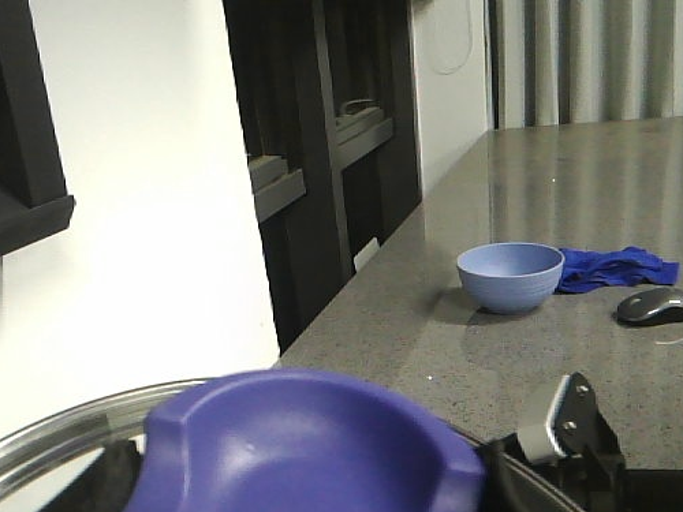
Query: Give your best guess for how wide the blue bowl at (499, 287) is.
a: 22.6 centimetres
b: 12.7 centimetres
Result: b
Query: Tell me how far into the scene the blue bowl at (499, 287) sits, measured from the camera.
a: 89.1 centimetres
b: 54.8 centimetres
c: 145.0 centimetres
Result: a
